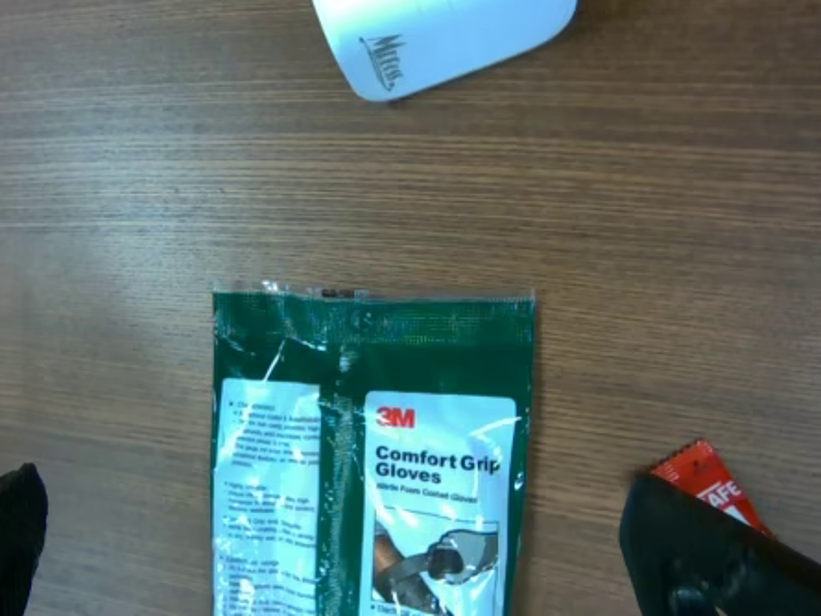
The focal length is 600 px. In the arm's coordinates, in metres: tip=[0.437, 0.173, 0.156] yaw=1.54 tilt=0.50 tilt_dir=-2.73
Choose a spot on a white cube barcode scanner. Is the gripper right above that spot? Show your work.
White cube barcode scanner: pixel (427, 13)
Going straight down, the gripper lands at: (422, 376)
Gap right in the picture ≈ 0.006 m
Gap up in the picture ≈ 0.126 m
Picture right, in the arm's axes = (cos(yaw), sin(yaw)) = (cos(1.54), sin(1.54)) = (0.031, 1.000)
Picture up, in the arm's axes = (-sin(yaw), cos(yaw)) = (-1.000, 0.031)
Move = gap right × picture right + gap up × picture up = 0.006 × (0.031, 1.000) + 0.126 × (-1.000, 0.031) = (-0.126, 0.010) m
Target = tip + move = (0.437, 0.173) + (-0.126, 0.010) = (0.311, 0.183) m
Distance to move = √((-0.126)² + 0.010²) = 0.126 m
Lined up (within 0.02 m)? 0.126 ≥ 0.02, so no
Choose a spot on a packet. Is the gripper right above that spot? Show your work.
Packet: pixel (373, 388)
Going straight down, the gripper lands at: (422, 376)
Gap right in the picture ≈ -0.020 m
Gap up in the picture ≈ -0.006 m
Picture right, in the arm's axes = (cos(yaw), sin(yaw)) = (cos(1.54), sin(1.54)) = (0.031, 1.000)
Picture up, in the arm's axes = (-sin(yaw), cos(yaw)) = (-1.000, 0.031)
Move = gap right × picture right + gap up × picture up = -0.020 × (0.031, 1.000) + (-0.006) × (-1.000, 0.031) = (0.005, -0.020) m
Target = tip + move = (0.437, 0.173) + (0.005, -0.020) = (0.442, 0.153) m
Distance to move = √(0.005² + (-0.020)²) = 0.021 m
Lined up (within 0.02 m)? 0.021 ≥ 0.02, so no
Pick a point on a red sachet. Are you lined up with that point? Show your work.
Red sachet: pixel (694, 469)
Going straight down, the gripper lands at: (422, 376)
Gap right in the picture ≈ 0.103 m
Gap up in the picture ≈ -0.033 m
Picture right, in the arm's axes = (cos(yaw), sin(yaw)) = (cos(1.54), sin(1.54)) = (0.031, 1.000)
Picture up, in the arm's axes = (-sin(yaw), cos(yaw)) = (-1.000, 0.031)
Move = gap right × picture right + gap up × picture up = 0.103 × (0.031, 1.000) + (-0.033) × (-1.000, 0.031) = (0.036, 0.102) m
Target = tip + move = (0.437, 0.173) + (0.036, 0.102) = (0.473, 0.275) m
Distance to move = √(0.036² + 0.102²) = 0.108 m
Lined up (within 0.02 m)? 0.108 ≥ 0.02, so no
